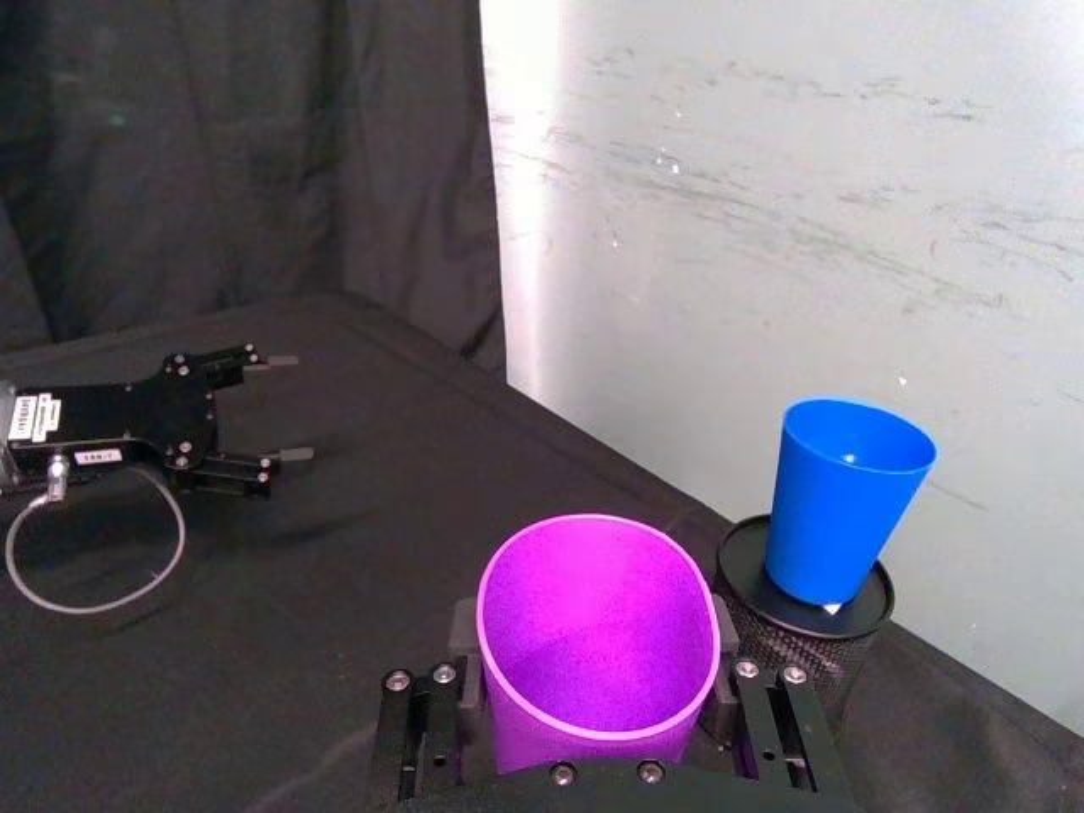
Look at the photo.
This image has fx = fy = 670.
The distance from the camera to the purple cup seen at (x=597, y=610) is 17 centimetres.
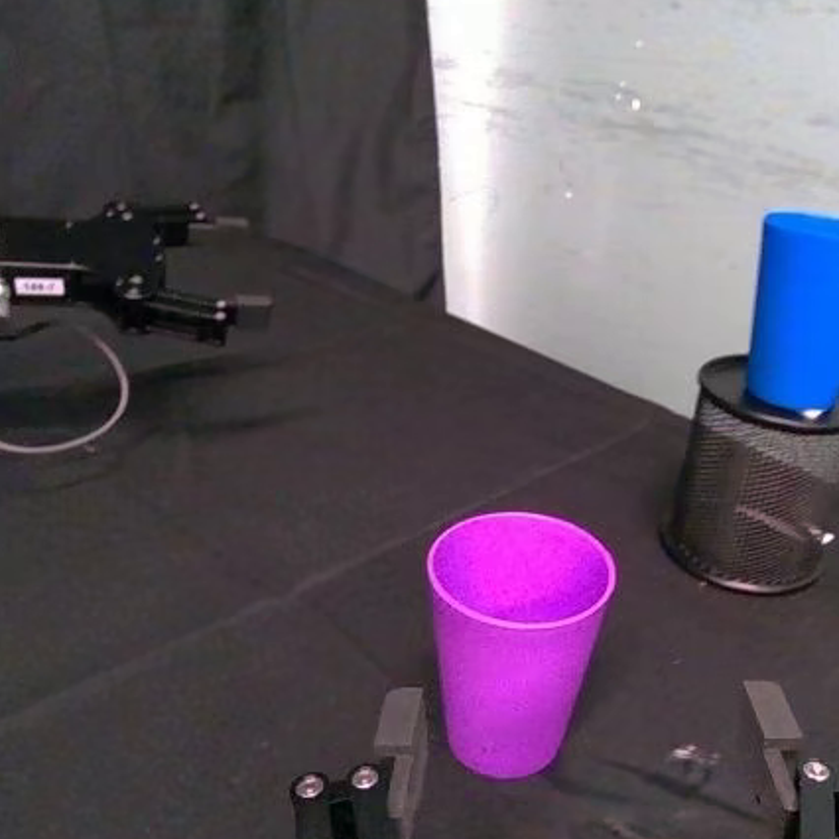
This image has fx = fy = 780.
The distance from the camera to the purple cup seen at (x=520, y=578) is 30 centimetres.
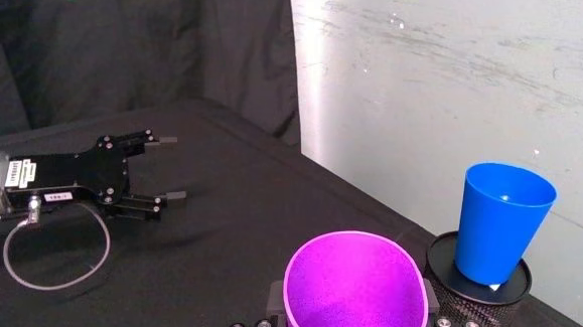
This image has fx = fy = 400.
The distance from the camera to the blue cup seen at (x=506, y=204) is 26 centimetres.
